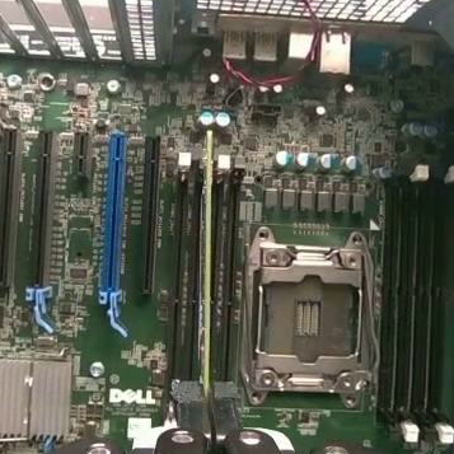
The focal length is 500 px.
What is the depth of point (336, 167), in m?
0.301
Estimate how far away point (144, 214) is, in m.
0.292
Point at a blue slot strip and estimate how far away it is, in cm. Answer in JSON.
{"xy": [110, 296], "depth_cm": 28.4}
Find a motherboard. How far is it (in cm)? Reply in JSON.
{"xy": [137, 230], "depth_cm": 29.5}
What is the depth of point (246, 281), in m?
0.291
